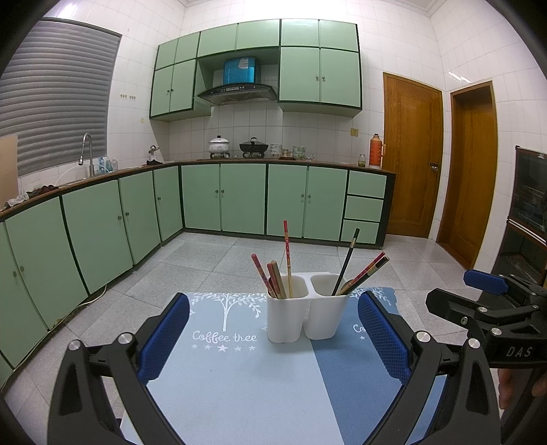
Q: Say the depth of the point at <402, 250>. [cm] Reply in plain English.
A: The depth of the point at <402, 250> is 197 cm.
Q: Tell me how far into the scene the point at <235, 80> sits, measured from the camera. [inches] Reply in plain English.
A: The camera is separated from the point at <235, 80> by 70 in.
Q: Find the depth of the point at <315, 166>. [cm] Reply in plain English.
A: The distance from the camera to the point at <315, 166> is 177 cm.
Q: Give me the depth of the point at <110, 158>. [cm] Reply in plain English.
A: The distance from the camera to the point at <110, 158> is 151 cm.
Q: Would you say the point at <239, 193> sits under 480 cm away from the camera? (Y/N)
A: Y
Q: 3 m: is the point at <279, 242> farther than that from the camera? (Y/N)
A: N
